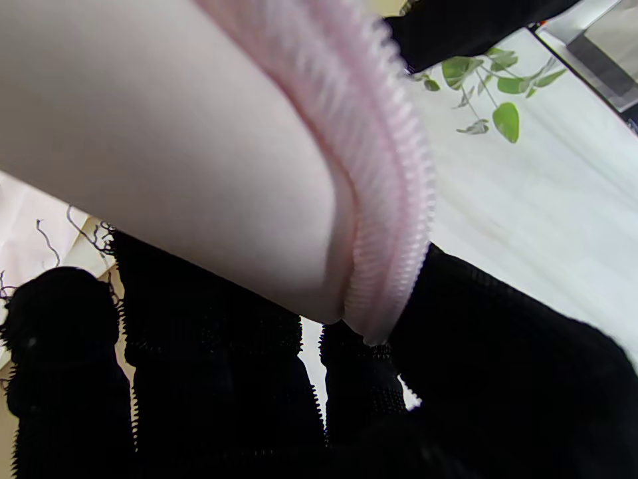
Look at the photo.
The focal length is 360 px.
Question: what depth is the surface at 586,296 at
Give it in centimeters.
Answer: About 70.0 cm from the camera.

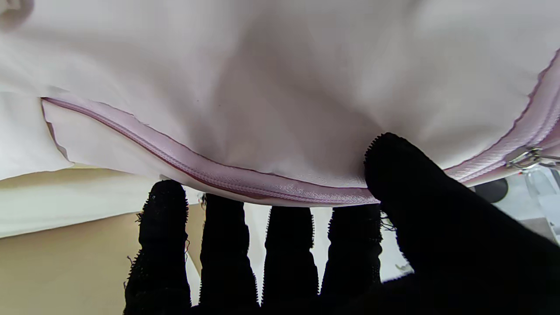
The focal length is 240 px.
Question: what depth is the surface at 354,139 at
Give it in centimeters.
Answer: About 10.9 cm from the camera.

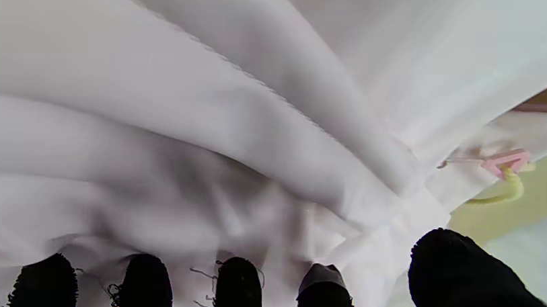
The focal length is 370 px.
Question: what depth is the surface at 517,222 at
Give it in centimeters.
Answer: About 67.8 cm from the camera.

